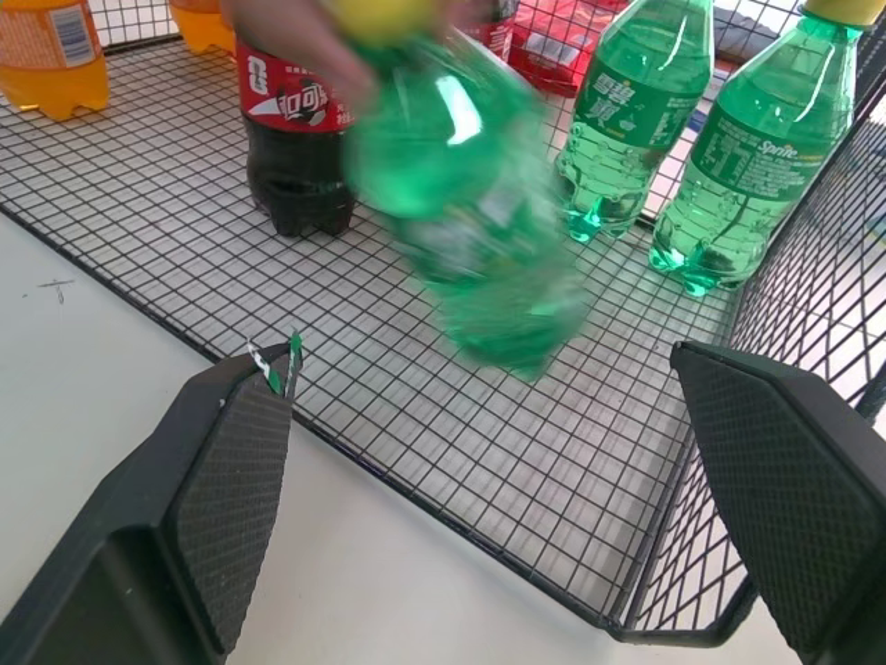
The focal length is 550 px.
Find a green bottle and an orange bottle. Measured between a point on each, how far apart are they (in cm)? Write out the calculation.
Green bottle: at (782, 114), depth ≈ 25.1 cm
Orange bottle: at (204, 28), depth ≈ 42.5 cm
Gap across the image ≈ 37.2 cm
Depth gap = 42.5 − 25.1 = 17.4 cm
Total distance = √(gap across the image² + depth gap²) = √(37.2² + 17.4²) = 41.1 cm
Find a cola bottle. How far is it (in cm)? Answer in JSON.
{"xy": [296, 123], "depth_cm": 25.1}
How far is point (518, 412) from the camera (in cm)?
24.8
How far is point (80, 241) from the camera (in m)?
0.281
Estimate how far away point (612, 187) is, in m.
0.313
